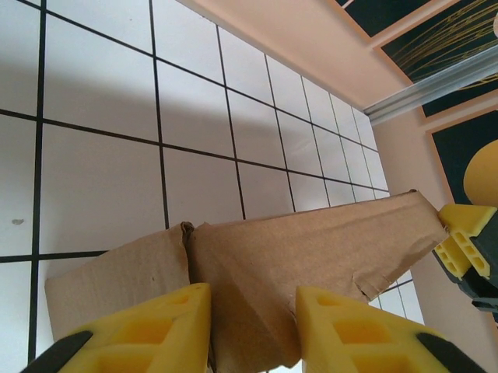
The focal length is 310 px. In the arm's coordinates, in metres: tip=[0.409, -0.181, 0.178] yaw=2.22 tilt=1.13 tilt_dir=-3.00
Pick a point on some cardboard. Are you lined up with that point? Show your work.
Cardboard: pixel (348, 250)
Going straight down, the gripper lands at: (252, 300)
Offset right in the picture ≈ 0.069 m
Offset up in the picture ≈ 0.028 m
Picture right, in the arm's axes = (cos(yaw), sin(yaw)) = (cos(2.22), sin(2.22)) = (-0.605, 0.797)
Picture up, in the arm's axes = (-sin(yaw), cos(yaw)) = (-0.797, -0.605)
Move = offset right × picture right + offset up × picture up = 0.069 × (-0.605, 0.797) + 0.028 × (-0.797, -0.605) = (-0.064, 0.038) m
Goal = tip + move = (0.409, -0.181) + (-0.064, 0.038) = (0.345, -0.143) m
Distance to move = √((-0.064)² + 0.038²) = 0.074 m
Lined up (within 0.02 m)? 0.074 ≥ 0.02, so no
